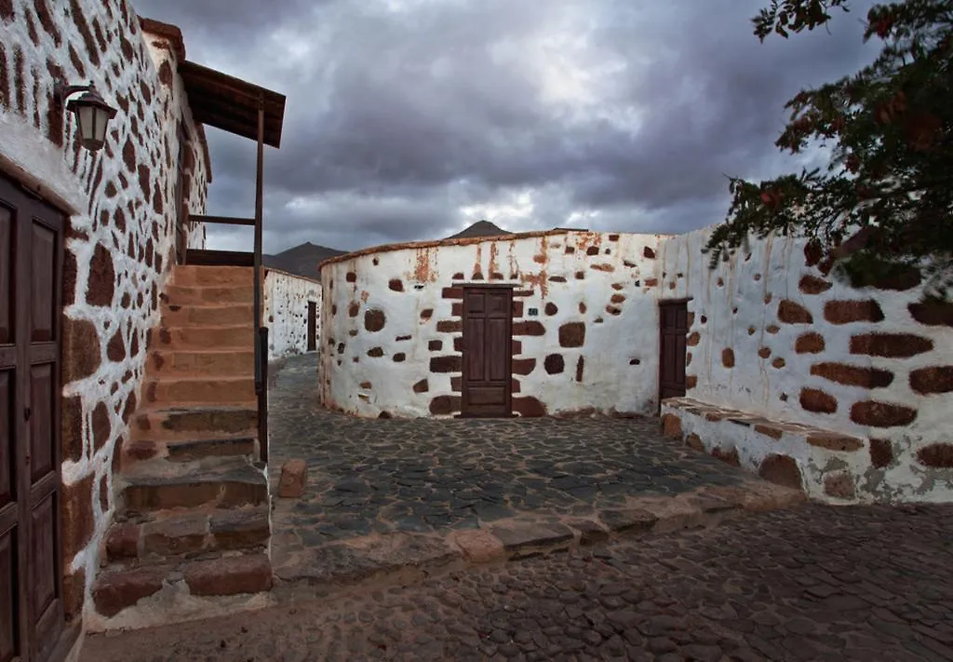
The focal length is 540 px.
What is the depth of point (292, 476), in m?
3.62
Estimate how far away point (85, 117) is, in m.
2.00
